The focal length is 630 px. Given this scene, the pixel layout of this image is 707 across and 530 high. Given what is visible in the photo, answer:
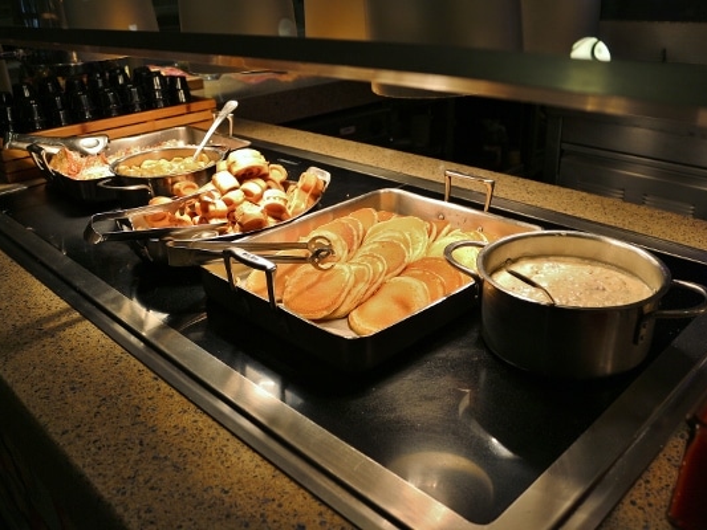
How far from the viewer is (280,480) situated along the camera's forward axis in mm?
659

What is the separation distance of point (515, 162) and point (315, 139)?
172cm

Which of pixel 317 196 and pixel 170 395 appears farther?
pixel 317 196

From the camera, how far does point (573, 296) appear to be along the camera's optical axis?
788mm

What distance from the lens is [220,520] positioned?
621 mm

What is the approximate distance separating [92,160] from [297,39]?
4.12 feet

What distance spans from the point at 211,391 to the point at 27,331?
0.37m

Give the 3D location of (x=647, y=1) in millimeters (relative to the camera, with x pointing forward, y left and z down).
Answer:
(2528, -1175, -1051)

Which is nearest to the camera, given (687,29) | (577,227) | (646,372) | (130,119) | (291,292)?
(646,372)

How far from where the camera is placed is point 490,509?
23.8 inches

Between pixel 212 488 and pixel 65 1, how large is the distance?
1.97 feet

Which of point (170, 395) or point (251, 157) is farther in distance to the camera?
point (251, 157)

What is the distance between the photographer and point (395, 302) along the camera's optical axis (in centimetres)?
91

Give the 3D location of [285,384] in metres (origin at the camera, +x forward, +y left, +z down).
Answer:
(0.80, 0.09, 0.15)

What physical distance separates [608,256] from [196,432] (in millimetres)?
591

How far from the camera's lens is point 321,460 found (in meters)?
0.66

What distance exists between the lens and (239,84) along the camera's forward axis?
263 centimetres

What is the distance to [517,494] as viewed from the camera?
62 centimetres

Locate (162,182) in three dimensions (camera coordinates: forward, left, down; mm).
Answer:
(1377, 414, -180)

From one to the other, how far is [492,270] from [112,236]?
60 centimetres

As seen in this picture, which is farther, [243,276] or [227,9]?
[243,276]

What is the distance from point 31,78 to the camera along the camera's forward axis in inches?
81.5

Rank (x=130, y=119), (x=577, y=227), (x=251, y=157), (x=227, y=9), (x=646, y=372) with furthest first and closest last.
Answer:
(x=130, y=119) → (x=251, y=157) → (x=577, y=227) → (x=646, y=372) → (x=227, y=9)
